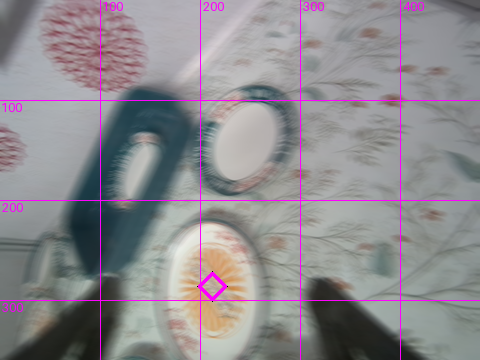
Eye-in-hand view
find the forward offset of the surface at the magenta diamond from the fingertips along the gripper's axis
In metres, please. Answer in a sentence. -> Along the gripper's pointing direction, the surface at the magenta diamond lies ahead of the fingertips by 0.128 metres.
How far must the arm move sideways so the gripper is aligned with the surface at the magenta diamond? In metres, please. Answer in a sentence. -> The left-right offset of the surface at the magenta diamond with respect to the end effector is 0.005 metres to the left.
